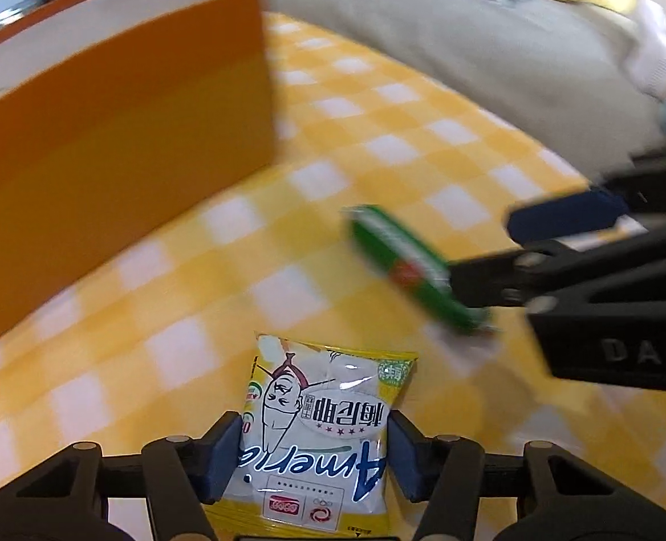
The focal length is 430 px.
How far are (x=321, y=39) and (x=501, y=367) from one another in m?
0.370

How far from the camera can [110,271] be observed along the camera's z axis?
0.216 m

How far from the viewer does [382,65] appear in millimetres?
360

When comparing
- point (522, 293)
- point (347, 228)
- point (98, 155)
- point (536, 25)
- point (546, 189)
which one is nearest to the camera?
point (522, 293)

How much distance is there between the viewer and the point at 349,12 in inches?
22.63

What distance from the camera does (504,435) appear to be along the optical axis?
0.162 metres

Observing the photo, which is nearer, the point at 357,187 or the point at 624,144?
the point at 357,187

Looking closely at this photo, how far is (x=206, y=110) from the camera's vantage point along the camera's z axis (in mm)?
206

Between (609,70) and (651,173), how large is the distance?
452 mm

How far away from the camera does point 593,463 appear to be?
0.497ft

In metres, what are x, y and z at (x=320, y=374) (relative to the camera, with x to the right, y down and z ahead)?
(-0.005, 0.038, 0.152)

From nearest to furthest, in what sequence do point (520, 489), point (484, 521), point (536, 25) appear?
point (520, 489)
point (484, 521)
point (536, 25)

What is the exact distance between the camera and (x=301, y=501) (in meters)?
0.129

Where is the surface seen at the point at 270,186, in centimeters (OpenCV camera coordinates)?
(-3.7, -5.1, 25.3)

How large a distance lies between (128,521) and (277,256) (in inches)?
5.76

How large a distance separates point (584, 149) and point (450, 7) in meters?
0.286

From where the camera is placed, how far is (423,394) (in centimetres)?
17.4

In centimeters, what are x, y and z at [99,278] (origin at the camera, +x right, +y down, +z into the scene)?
(-13.0, 0.1, 21.3)

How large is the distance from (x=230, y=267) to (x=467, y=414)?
5.33 inches

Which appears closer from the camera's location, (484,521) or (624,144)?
(484,521)

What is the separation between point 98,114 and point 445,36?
0.474 m

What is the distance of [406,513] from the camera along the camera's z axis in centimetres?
13.7

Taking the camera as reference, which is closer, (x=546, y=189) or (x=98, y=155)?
(x=98, y=155)
